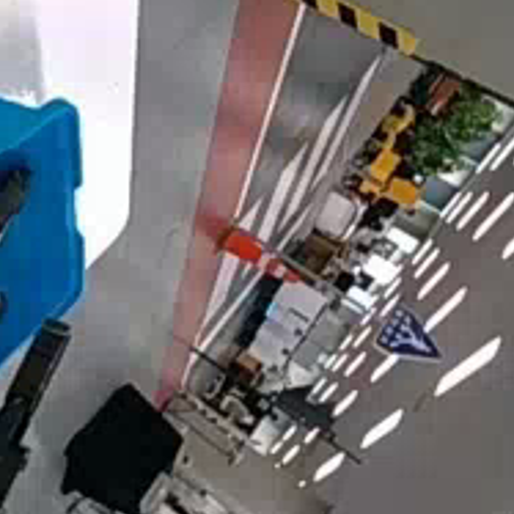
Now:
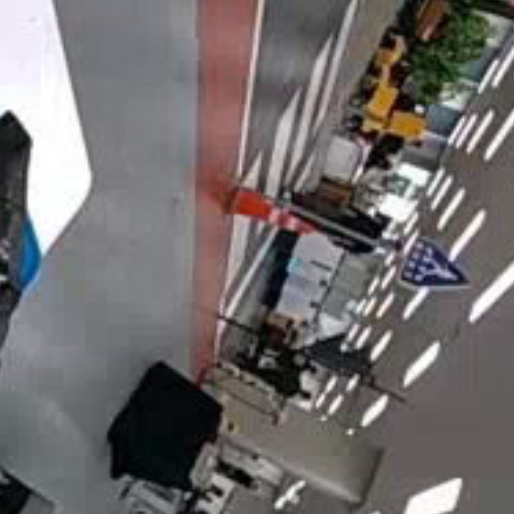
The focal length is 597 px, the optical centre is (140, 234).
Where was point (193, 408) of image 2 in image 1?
[154, 435]
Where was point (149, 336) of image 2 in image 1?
[122, 359]
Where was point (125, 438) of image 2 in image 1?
[81, 455]
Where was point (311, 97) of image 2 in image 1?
[316, 154]
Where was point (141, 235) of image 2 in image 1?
[135, 259]
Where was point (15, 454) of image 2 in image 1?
out of view
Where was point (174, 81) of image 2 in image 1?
[193, 118]
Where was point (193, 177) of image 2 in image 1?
[193, 211]
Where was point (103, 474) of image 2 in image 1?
[54, 486]
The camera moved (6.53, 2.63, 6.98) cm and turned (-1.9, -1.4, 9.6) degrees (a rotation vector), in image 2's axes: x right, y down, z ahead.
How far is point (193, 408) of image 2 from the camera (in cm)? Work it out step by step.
In image 1: (154, 435)
Lens distortion: small
With the camera's turn undone = (154, 435) rotated by (1.9, 1.4, -9.6) degrees = (200, 407)
Disparity in x = 200 - 193 = 7 px, too small to triangulate
Depth by eye ~ 480.2 cm
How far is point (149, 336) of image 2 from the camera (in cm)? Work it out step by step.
In image 1: (122, 359)
Lens distortion: small
With the camera's turn undone = (122, 359) rotated by (1.9, 1.4, -9.6) degrees = (156, 339)
Disparity in x = 156 - 149 = 7 px, too small to triangulate
Depth by eye ~ 482.8 cm
